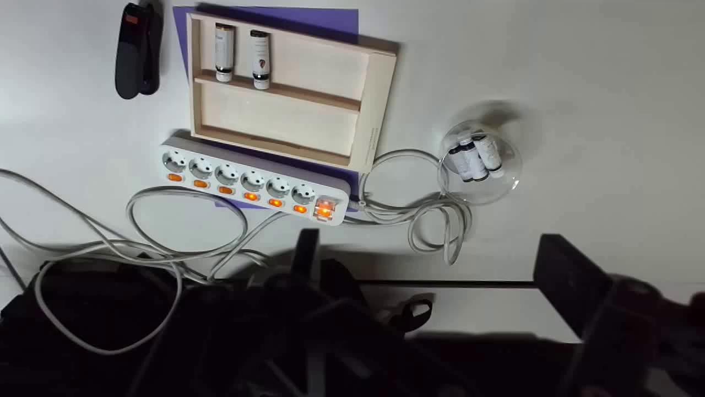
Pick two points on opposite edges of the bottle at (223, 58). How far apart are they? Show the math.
Actual size ≈ 8.0 cm
Endpoints: (223, 81), (224, 25)
Apparent size = sqrt((224 - 223)^2 + (81 - 25)^2) = 56 px
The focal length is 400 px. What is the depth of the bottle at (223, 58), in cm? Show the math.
Depth = focal length * actual size / apparent size = 400 * 8.0 / 56 = 57.1 cm
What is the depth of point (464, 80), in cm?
59.8
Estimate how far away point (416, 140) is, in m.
0.654
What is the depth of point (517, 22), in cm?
55.4
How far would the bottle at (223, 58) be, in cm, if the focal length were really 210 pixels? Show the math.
Depth = focal length * actual size / apparent size = 210 * 8.0 / 56 = 30.0 cm
